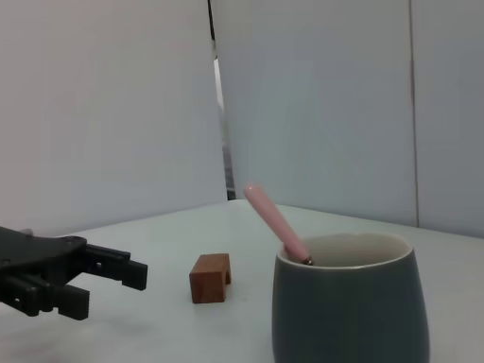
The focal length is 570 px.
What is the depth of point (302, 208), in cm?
91.6
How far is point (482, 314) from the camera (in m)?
0.452
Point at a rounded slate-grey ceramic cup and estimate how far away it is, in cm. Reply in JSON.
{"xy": [350, 330], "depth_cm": 30.5}
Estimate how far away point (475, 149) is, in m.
0.638
